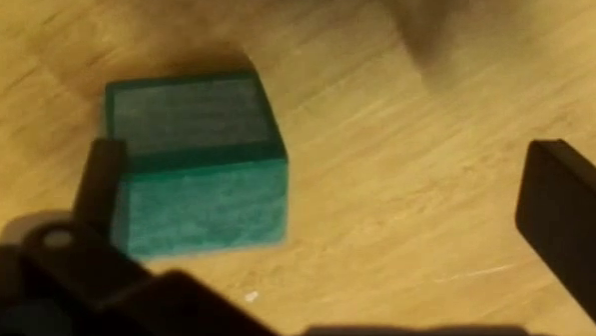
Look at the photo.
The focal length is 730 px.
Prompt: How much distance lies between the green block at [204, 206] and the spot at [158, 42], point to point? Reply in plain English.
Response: About 4.3 centimeters, straight-line.

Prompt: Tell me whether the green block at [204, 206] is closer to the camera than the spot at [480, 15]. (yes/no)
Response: yes

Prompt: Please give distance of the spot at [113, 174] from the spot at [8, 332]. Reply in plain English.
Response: The distance is about 3.6 centimeters.

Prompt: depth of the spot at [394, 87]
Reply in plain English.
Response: Around 20.3 centimeters.

